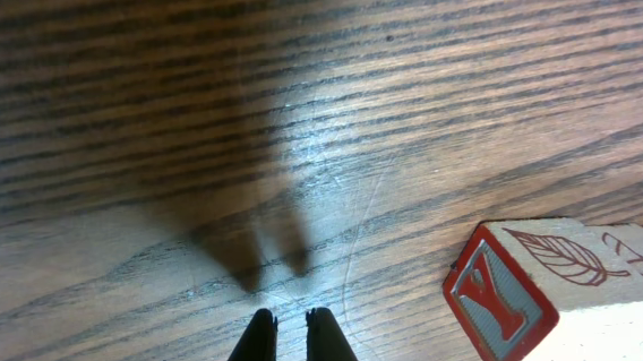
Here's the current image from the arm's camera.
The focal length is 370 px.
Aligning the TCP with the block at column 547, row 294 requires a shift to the right.
